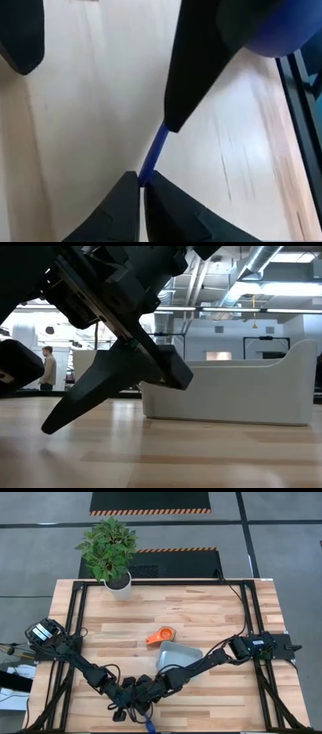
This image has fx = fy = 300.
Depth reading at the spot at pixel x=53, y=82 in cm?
11.2 cm.
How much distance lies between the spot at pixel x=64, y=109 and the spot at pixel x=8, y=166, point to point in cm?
3.0 cm.
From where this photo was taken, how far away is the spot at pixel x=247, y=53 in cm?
17.0 cm.
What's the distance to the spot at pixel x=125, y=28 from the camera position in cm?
13.6 cm.
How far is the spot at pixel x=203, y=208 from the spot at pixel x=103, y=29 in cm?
9.0 cm.
